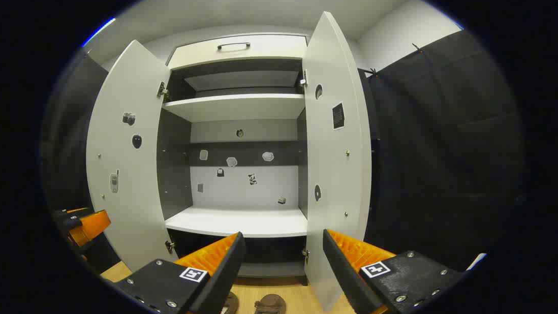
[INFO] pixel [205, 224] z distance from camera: 464 mm.
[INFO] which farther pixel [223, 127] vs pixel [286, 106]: Pixel [223, 127].
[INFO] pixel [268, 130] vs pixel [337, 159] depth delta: 482 mm.
